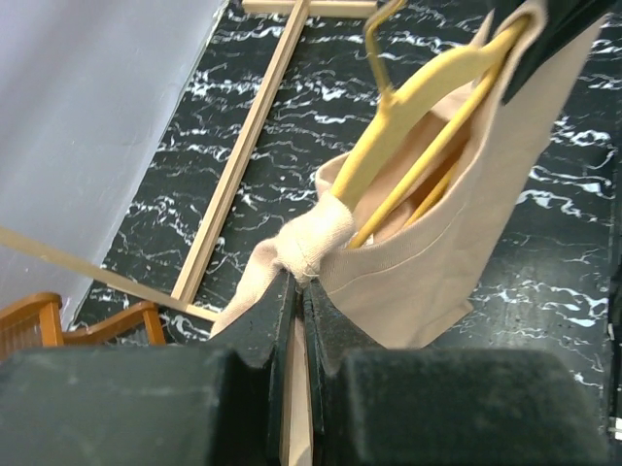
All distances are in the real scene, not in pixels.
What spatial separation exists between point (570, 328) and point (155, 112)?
0.722 metres

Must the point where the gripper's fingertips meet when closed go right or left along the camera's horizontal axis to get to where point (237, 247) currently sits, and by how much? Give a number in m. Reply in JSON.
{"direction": "left", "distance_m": 0.098}

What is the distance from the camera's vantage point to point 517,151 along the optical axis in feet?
0.898

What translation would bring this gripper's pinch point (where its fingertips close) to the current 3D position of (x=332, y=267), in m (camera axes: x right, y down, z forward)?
(0.013, -0.006, 0.003)

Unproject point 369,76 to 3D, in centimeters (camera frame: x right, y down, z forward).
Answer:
(11.1, -26.9, 64.0)

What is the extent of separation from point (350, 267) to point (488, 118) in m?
0.116

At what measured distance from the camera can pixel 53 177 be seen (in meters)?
0.547

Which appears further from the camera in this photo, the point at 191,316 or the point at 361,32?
the point at 361,32

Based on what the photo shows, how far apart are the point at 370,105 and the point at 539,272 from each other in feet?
1.147

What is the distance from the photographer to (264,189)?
603 mm

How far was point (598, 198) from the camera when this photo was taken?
483 millimetres

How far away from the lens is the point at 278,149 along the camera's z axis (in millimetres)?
627

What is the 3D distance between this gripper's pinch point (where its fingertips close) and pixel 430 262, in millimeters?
100

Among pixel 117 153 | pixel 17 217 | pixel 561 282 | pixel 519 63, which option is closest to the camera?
pixel 519 63

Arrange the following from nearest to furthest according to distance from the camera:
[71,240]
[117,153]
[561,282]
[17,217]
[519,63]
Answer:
[519,63] → [561,282] → [17,217] → [71,240] → [117,153]

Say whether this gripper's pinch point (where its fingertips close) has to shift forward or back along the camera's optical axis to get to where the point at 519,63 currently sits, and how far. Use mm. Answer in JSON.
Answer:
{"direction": "forward", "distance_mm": 41}

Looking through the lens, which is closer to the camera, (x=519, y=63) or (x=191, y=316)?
(x=519, y=63)

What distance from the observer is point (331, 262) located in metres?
0.149

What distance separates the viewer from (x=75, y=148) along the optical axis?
570 millimetres

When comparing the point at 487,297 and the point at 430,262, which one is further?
the point at 487,297

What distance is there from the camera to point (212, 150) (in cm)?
65.8

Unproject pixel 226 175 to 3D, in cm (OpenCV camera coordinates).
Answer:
(-11.7, -9.2, 58.0)

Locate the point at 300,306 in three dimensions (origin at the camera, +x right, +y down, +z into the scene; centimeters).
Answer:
(-0.1, 2.5, 13.4)

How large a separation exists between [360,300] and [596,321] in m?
0.403

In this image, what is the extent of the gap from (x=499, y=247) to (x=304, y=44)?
1.624ft

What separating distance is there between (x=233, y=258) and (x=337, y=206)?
1.474ft

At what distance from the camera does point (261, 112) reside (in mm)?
636
